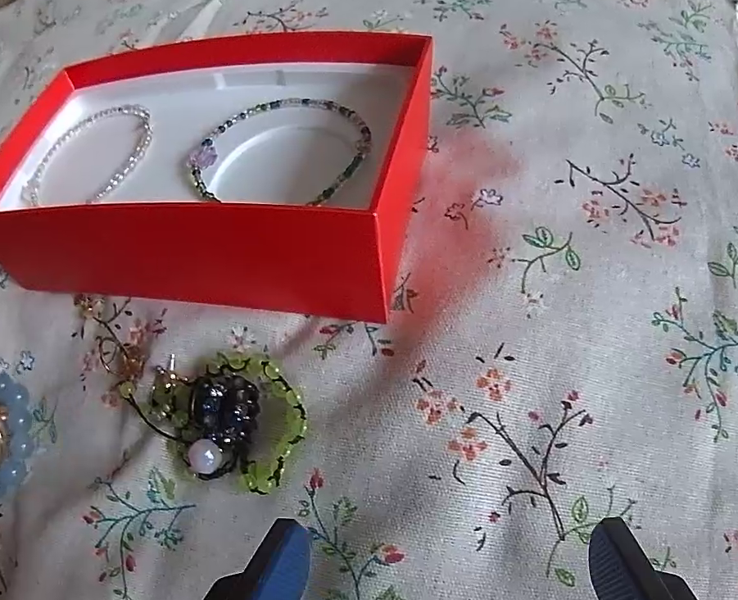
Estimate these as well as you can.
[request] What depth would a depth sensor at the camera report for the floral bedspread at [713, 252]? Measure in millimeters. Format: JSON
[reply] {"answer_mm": 169}
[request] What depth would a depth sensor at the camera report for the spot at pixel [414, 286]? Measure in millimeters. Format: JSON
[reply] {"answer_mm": 177}
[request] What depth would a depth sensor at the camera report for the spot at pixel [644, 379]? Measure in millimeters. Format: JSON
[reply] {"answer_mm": 149}
